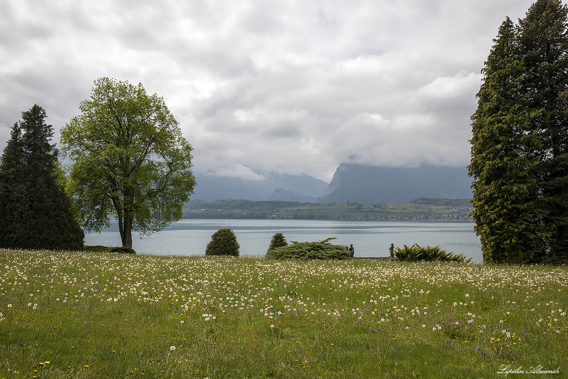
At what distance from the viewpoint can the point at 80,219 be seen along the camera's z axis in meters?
28.0

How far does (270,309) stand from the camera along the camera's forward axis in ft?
27.9

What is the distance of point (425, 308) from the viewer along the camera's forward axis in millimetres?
8695

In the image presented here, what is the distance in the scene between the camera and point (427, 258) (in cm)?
2417

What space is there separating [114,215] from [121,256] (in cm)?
1240

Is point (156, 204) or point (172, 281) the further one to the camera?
point (156, 204)

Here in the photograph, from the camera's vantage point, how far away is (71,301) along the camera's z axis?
8.34 meters

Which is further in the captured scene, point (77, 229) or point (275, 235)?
point (275, 235)

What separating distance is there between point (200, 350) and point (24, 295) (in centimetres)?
648

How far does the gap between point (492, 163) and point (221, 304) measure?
21868 mm

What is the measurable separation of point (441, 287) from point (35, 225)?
2769 cm

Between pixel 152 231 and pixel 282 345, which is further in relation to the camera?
pixel 152 231

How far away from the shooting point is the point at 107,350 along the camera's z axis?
5340 millimetres

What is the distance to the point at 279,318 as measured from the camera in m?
7.58

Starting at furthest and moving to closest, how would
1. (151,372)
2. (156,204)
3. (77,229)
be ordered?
(156,204) > (77,229) > (151,372)

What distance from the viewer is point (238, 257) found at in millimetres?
24359

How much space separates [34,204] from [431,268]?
2844 cm

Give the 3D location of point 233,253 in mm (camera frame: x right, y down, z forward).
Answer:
(-5203, 6594, 29828)

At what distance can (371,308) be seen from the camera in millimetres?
8852

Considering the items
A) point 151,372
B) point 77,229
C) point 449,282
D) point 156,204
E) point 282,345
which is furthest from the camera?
point 156,204

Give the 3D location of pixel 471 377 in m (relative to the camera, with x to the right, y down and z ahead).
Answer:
(3.25, 3.26, 5.03)

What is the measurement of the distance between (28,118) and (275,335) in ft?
92.6

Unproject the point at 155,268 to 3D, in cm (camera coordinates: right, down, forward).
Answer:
(-660, 403, 1484)
